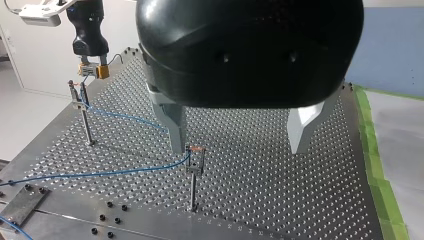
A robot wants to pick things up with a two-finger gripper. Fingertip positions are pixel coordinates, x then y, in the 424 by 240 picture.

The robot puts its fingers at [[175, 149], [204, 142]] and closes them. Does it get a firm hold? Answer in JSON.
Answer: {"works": false, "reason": "misses"}

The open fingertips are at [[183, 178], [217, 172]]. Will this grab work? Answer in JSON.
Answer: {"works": false, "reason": "misses"}

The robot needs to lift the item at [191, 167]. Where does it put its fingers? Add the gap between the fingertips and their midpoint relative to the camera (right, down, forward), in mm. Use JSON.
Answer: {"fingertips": [[180, 158], [210, 160]], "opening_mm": 52, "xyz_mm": [-35, 53, 533]}

